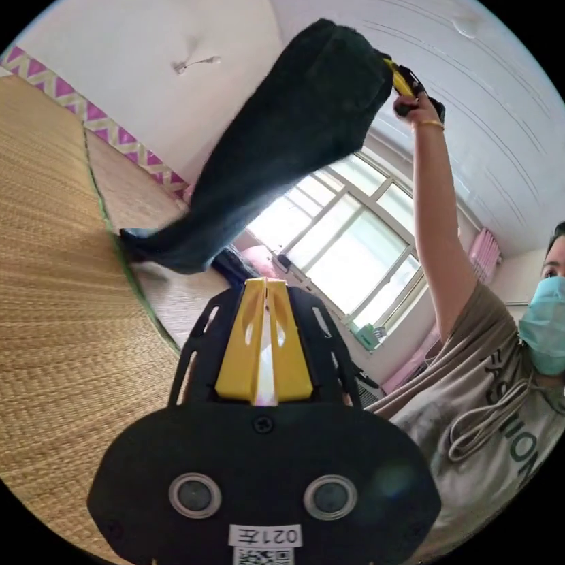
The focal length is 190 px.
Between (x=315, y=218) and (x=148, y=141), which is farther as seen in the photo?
(x=315, y=218)

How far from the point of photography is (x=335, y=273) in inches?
109.47

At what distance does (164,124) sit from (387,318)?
4069 millimetres

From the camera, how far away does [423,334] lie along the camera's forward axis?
2.357 meters

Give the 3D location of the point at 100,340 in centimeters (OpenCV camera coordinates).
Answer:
(-35.3, 11.9, 25.7)

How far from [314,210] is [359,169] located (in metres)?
1.112

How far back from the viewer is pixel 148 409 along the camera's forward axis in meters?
0.244

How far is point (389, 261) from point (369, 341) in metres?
1.193

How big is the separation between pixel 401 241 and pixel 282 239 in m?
1.848

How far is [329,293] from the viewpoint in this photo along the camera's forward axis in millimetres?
2781

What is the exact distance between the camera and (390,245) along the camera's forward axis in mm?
2623

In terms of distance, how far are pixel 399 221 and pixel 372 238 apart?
559mm

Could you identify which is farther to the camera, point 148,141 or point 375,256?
point 375,256

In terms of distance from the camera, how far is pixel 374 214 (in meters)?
2.685

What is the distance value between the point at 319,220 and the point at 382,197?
44.38 inches

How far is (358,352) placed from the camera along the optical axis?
99.84 inches

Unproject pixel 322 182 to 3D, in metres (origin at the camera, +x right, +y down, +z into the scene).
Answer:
(0.672, -1.627, 2.842)

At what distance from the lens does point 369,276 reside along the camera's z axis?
8.786 ft

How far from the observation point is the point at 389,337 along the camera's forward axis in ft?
8.094

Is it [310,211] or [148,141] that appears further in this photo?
[310,211]

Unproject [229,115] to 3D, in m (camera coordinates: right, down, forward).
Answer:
(-0.775, -2.611, 2.214)
